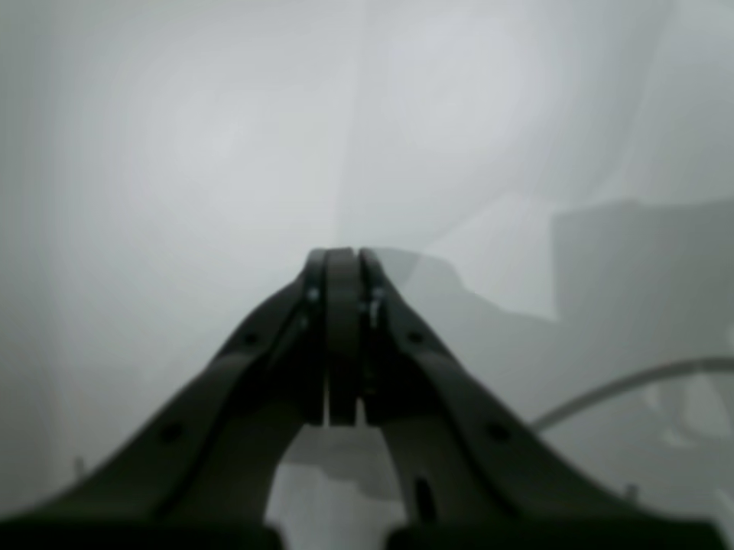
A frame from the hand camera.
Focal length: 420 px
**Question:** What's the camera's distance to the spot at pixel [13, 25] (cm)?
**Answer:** 13 centimeters

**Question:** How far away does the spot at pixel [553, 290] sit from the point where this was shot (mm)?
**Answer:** 123 millimeters

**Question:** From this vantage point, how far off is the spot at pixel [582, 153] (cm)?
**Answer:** 11 centimeters

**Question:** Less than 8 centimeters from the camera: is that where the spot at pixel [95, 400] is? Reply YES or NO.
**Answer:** NO

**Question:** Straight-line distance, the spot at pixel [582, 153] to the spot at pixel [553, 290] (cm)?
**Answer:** 4 centimeters

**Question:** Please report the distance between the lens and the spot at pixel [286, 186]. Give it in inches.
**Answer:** 5 inches

